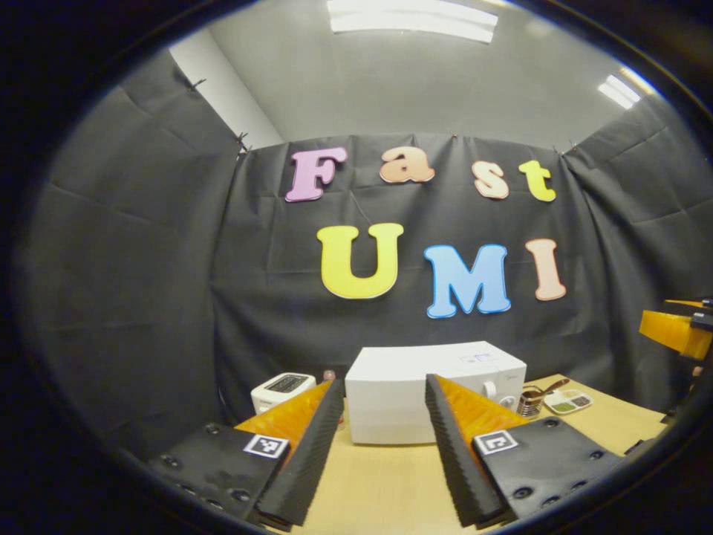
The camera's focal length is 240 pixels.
Out of point column 400, row 119 and point column 262, row 402, which is closer in?
point column 262, row 402

Out of the white toaster seen at column 282, row 389 and point column 521, row 140, which is closer in?
white toaster seen at column 282, row 389

Out of point column 199, row 294 and point column 292, row 107, which is closer in?
point column 199, row 294

What's the range from the camera to point column 477, row 232? Measure in m. Digits only.
0.925

Range to point column 306, row 322? Measure in m. Digits only.
0.893

